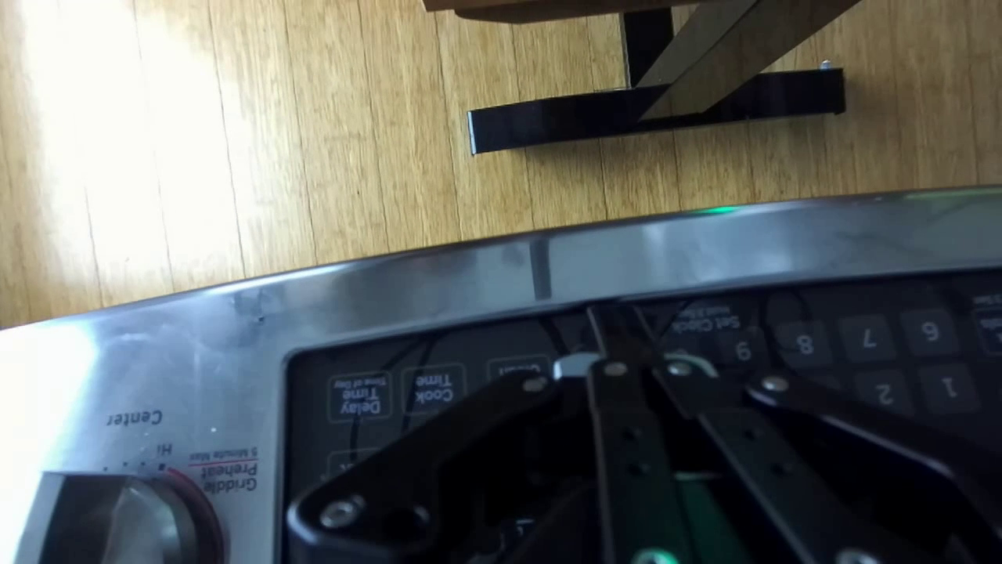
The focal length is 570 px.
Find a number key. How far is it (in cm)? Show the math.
Position in the image: (869, 338)
Edges: (843, 341), (890, 335)
Apparent size = sqrt((890 - 843)^2 + (341 - 335)^2) = 47 px
True size: about 1.4 cm
Depth = focal length * true size / apparent size = 570 * 1.4 / 47 = 17.0 cm
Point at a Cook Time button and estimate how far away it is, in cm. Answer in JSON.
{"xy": [434, 391], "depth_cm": 17.4}
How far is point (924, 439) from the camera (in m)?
0.102
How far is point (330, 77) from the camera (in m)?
1.065
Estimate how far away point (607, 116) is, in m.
0.979
